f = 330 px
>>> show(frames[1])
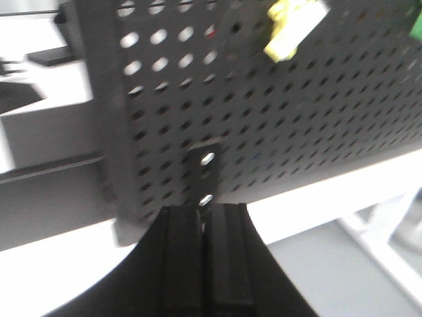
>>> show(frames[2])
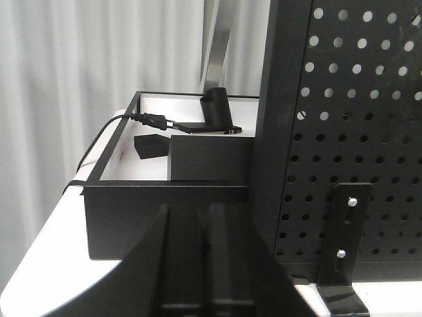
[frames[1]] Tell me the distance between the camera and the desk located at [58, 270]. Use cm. About 26.3 cm.
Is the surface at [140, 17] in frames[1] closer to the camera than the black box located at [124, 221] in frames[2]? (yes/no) Yes.
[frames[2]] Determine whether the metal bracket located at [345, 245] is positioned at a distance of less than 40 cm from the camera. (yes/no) Yes.
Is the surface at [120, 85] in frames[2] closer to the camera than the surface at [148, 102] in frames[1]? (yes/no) No.
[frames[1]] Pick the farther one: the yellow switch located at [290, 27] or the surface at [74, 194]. The surface at [74, 194].
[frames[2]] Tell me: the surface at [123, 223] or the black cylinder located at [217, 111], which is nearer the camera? The surface at [123, 223].
